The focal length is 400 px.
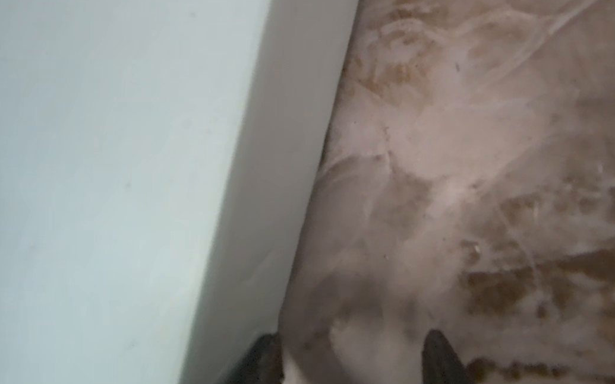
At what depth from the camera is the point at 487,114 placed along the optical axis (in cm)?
9.4

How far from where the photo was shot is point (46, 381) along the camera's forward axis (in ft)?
0.283

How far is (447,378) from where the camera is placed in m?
0.080

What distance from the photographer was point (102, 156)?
0.082 meters

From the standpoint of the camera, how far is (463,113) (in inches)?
3.76

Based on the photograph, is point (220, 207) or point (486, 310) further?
point (486, 310)

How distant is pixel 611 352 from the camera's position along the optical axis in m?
0.088

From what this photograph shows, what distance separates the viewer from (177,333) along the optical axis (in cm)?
7.8

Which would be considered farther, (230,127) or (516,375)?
(516,375)

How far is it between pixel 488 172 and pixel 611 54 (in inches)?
1.52

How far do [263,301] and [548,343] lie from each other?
0.066 m

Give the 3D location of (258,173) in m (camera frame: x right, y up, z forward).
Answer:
(-0.009, 0.004, 0.083)

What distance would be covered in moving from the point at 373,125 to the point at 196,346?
6.1 cm

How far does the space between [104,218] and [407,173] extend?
6.7cm

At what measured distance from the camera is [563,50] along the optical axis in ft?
0.285

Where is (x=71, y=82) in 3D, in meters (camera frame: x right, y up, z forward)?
(-0.047, 0.021, 0.084)

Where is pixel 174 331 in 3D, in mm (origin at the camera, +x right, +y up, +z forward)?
(-23, -22, 78)

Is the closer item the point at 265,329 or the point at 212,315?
the point at 212,315

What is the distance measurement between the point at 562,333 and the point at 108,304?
96 millimetres

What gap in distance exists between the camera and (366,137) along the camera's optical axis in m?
0.104
